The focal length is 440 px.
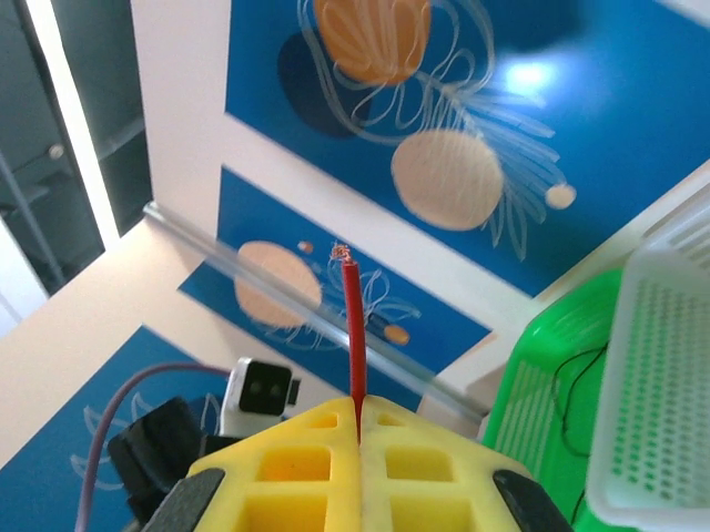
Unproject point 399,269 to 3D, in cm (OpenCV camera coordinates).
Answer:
(8.9, 0.7, 82.4)

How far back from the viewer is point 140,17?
2.295 ft

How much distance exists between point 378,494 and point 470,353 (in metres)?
0.887

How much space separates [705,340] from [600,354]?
0.203 m

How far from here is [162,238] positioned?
3.440ft

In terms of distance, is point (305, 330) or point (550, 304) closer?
point (550, 304)

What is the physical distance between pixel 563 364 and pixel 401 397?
39.5cm

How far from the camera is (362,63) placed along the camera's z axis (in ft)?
1.893

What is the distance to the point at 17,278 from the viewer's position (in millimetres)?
2327

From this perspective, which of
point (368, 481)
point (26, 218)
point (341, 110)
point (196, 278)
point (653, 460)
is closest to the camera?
point (368, 481)

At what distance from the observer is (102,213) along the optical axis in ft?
8.364

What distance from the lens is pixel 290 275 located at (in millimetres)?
1013

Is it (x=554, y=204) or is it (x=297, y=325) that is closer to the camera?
(x=554, y=204)

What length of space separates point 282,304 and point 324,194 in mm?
360

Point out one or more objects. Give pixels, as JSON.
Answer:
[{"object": "red cable", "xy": [352, 321]}]

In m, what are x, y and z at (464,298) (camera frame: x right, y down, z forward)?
(0.204, 0.060, 0.798)

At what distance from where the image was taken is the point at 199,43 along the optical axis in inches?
26.81

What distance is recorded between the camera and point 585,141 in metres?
0.514
